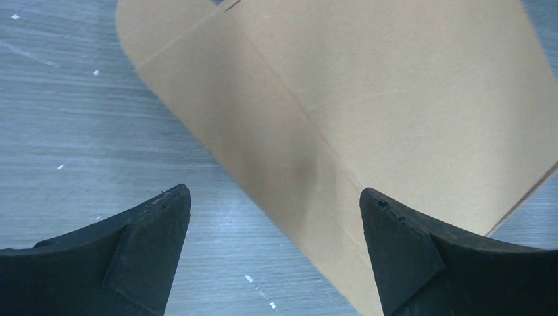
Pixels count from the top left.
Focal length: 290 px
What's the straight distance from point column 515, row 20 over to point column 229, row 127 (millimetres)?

226 mm

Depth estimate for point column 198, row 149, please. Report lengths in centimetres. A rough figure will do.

23 cm

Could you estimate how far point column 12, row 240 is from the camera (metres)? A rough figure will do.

0.20 m

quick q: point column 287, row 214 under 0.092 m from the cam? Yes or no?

no

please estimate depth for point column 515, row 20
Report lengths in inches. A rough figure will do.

8 in

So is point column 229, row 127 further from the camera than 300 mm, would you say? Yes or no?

no

